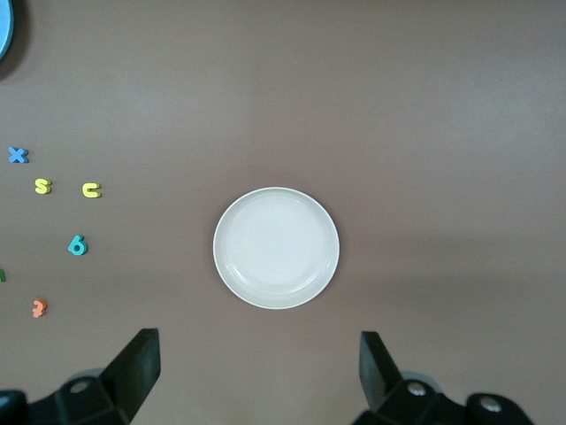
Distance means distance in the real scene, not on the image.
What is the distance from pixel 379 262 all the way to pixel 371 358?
451mm

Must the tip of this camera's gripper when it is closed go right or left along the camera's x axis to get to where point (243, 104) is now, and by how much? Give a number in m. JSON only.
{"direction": "left", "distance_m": 0.053}

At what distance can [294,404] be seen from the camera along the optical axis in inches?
23.78

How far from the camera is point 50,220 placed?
567mm

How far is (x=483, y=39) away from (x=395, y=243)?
1.083 ft

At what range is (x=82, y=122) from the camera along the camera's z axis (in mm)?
538

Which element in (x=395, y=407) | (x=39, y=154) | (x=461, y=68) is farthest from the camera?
(x=39, y=154)

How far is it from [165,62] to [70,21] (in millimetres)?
156

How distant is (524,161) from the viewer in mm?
528

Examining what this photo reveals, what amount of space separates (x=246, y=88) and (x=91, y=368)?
0.558m

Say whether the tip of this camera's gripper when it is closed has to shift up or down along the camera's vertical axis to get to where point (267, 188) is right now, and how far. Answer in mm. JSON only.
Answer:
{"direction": "up", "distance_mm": 99}

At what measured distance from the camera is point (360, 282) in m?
0.566

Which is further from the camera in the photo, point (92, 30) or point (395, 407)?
point (92, 30)

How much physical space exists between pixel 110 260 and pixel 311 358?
38.1cm

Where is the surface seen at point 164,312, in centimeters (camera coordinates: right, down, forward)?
(-20.7, 16.9, 58.7)

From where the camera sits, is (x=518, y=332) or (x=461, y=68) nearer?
(x=461, y=68)

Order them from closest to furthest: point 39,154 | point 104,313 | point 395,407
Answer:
point 395,407
point 39,154
point 104,313

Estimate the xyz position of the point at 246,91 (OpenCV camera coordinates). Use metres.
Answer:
(-0.060, -0.187, 0.524)

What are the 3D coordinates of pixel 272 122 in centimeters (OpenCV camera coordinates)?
(-1.9, -14.1, 53.0)

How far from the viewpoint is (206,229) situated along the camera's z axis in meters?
0.562

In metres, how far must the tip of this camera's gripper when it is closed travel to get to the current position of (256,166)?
0.403

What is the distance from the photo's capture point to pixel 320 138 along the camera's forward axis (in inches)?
20.94

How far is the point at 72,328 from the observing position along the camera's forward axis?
23.53 inches

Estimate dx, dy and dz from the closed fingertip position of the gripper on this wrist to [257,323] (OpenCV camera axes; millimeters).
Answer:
(-36, 128, 420)

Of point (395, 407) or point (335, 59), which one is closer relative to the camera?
point (395, 407)

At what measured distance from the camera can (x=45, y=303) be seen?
591 millimetres

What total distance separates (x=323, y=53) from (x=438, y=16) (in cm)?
17.5
